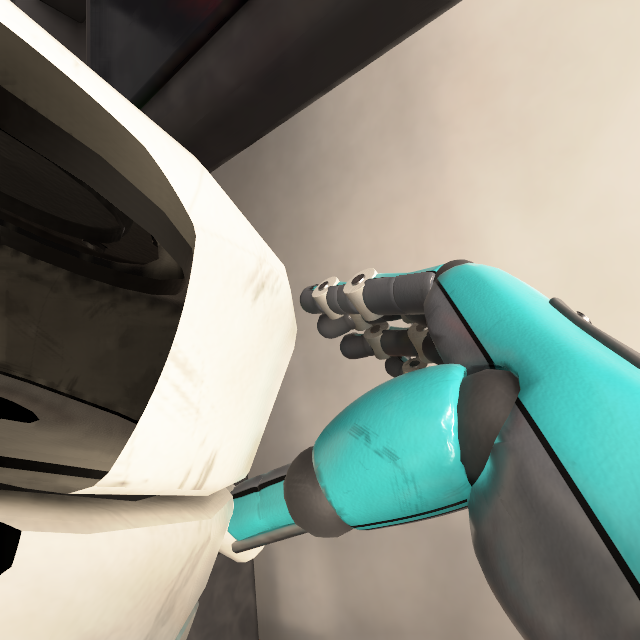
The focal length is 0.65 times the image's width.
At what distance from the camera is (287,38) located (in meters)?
0.157

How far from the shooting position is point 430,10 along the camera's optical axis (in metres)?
0.148

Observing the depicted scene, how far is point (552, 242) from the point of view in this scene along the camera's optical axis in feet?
2.208

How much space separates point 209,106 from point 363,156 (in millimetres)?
798

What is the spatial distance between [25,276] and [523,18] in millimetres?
928

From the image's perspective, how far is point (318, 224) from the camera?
39.26 inches

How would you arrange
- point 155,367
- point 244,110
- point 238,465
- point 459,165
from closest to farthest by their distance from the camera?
point 238,465 → point 155,367 → point 244,110 → point 459,165

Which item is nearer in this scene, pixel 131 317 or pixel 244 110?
pixel 131 317

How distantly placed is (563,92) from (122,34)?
70.5cm

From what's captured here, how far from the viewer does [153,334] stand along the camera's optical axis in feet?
0.201

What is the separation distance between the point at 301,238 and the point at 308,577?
30.36 inches

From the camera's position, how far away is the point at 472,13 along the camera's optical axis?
790 mm

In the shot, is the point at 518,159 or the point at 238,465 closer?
the point at 238,465

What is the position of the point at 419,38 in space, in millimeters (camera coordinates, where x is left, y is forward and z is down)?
(-201, 859, -570)

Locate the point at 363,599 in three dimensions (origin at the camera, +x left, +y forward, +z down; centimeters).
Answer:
(-8.6, 84.3, 55.5)

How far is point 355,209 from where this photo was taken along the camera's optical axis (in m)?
0.930

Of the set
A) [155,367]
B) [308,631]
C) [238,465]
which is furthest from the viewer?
[308,631]

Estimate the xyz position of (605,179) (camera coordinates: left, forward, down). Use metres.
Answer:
(-0.426, 0.633, -0.210)

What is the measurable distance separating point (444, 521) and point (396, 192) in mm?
630

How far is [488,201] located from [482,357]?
0.764 metres

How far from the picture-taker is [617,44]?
2.089 ft

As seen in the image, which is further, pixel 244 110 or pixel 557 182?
pixel 557 182

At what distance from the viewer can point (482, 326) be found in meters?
0.066
